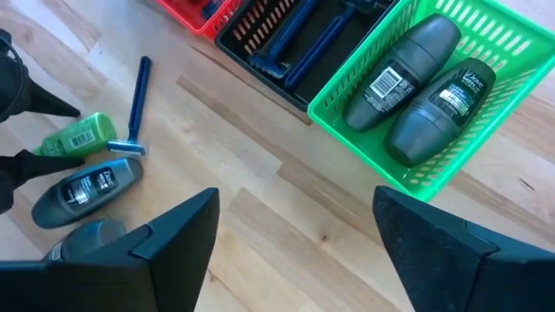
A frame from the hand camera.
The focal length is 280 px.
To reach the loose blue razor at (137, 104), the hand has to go left.
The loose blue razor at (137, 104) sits 32 cm from the camera.
